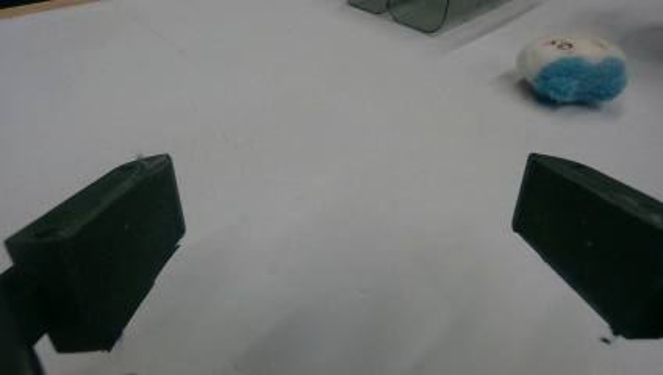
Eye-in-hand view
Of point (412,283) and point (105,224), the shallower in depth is point (105,224).
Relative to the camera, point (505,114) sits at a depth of 8.7 in.
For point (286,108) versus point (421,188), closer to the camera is point (421,188).
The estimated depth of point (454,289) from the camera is 5.3 in.
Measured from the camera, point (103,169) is 6.7 in away.
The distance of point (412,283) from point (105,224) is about 4.3 in.
